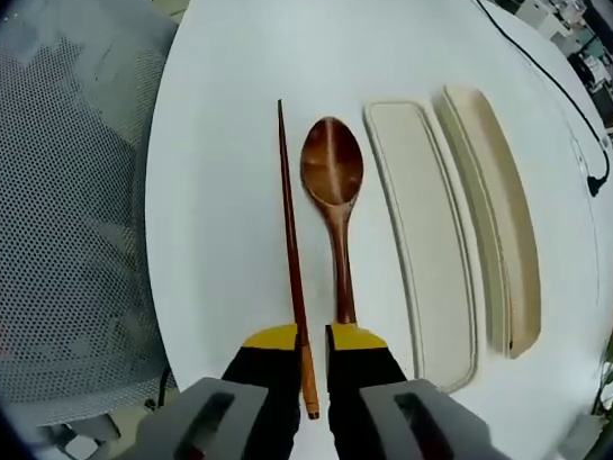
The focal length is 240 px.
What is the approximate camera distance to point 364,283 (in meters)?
0.149

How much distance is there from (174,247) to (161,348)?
0.337 feet

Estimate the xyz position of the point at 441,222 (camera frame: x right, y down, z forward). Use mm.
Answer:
(99, -5, 155)

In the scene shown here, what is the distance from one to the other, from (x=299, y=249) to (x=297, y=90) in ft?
0.419

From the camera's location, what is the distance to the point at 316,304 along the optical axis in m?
0.146

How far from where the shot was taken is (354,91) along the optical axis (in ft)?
0.565

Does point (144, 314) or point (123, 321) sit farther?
point (144, 314)

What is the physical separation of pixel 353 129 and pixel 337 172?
4.7 centimetres

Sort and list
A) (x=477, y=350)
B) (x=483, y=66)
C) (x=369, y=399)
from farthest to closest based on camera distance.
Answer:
(x=483, y=66) → (x=477, y=350) → (x=369, y=399)

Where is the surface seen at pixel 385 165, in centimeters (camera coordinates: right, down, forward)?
(5.6, -4.6, 16.0)

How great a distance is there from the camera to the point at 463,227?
15.4cm

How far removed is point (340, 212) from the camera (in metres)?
0.148

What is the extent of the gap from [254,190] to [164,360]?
173 millimetres

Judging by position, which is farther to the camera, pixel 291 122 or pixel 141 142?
pixel 141 142

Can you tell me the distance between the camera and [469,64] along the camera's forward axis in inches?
7.39

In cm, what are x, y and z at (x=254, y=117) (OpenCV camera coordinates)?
(-4.0, -8.7, 16.7)

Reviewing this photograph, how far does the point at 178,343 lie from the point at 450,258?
20.7 centimetres

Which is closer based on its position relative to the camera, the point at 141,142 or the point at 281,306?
the point at 281,306

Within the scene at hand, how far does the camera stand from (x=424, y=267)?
150mm

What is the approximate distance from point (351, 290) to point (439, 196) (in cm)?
9.6

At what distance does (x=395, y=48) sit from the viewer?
184mm

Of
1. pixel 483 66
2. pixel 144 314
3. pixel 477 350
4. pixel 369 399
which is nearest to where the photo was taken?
pixel 369 399

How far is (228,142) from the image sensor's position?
163 mm
